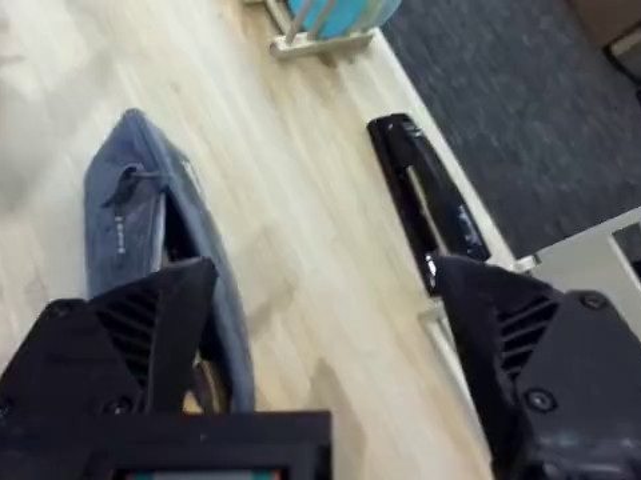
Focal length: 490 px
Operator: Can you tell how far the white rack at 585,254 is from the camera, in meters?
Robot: Maybe 0.410 m.
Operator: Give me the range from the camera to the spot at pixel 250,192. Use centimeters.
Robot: Around 41.0 cm.
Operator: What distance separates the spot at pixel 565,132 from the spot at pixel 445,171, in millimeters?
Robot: It's about 2081 mm.
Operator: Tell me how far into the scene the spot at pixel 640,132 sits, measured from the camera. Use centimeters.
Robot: I'd estimate 248.8 cm.
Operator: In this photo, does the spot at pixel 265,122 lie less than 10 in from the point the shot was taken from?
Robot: nope
